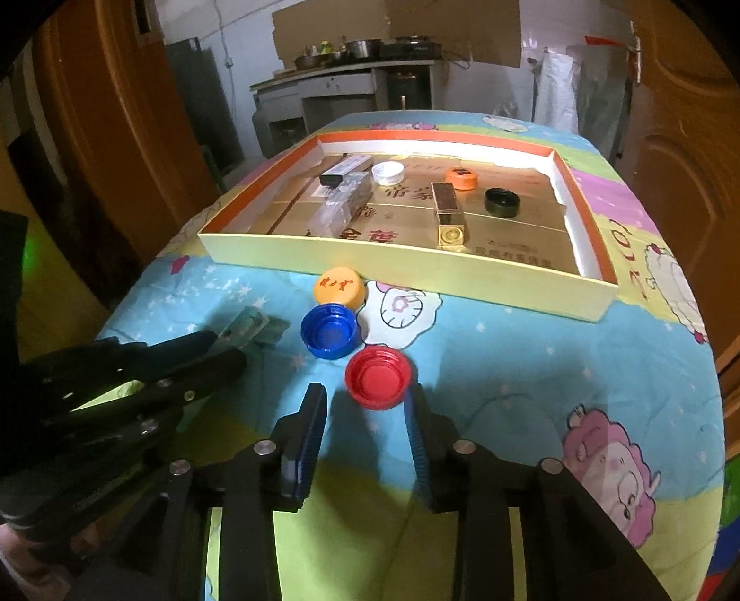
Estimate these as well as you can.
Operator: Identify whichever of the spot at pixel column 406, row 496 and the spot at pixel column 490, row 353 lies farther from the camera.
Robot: the spot at pixel column 490, row 353
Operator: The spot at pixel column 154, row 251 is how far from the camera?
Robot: approx. 268 mm
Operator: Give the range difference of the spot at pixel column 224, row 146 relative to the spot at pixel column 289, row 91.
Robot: approx. 825 mm
